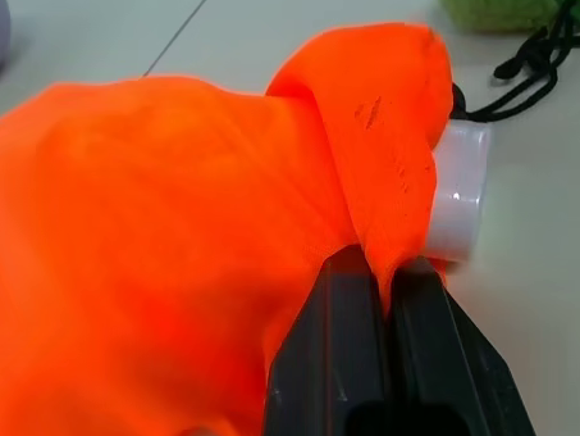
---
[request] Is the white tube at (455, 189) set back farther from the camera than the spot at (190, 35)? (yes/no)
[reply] No.
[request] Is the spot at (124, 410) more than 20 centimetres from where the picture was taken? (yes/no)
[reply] No.
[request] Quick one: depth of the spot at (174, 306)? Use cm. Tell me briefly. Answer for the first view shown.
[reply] 10.4 centimetres.
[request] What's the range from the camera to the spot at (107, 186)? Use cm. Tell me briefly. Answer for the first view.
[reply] Somewhere near 11.6 centimetres.
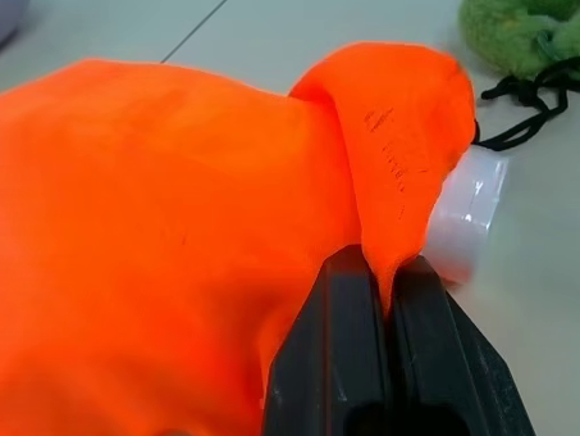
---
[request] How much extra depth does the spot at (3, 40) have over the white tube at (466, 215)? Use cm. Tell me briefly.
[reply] Looks like 23.0 centimetres.
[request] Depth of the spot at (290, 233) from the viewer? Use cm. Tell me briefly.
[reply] It's roughly 10.2 centimetres from the lens.
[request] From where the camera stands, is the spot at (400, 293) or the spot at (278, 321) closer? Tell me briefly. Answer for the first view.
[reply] the spot at (400, 293)
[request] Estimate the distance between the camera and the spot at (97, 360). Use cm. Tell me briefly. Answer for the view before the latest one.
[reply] I'd estimate 10.5 centimetres.
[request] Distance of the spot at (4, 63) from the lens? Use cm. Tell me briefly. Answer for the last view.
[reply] I'd estimate 32.1 centimetres.
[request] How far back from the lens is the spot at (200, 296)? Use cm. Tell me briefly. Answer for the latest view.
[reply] About 10.2 centimetres.
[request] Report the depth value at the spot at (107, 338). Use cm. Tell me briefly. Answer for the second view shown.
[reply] I'd say 10.3 centimetres.
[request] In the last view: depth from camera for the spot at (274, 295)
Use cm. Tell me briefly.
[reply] The spot at (274, 295) sits about 9.9 centimetres away.
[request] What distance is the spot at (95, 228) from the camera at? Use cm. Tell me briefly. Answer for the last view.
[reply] 11.2 centimetres or so.
